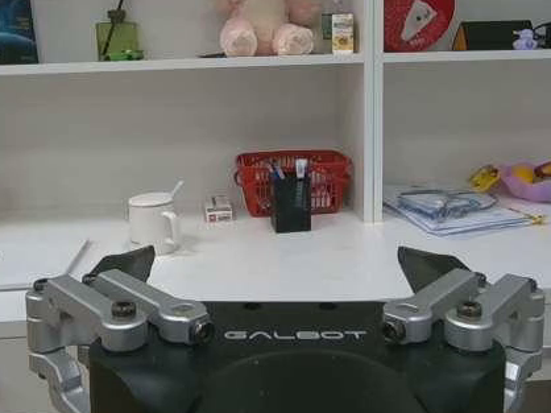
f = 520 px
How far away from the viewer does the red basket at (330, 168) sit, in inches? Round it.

43 inches

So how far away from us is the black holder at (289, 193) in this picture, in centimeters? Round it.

101 centimeters

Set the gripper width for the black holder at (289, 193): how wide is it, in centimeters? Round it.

8 centimeters

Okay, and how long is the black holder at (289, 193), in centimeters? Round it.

11 centimeters

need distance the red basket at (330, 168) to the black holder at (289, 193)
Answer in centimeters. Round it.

14 centimeters

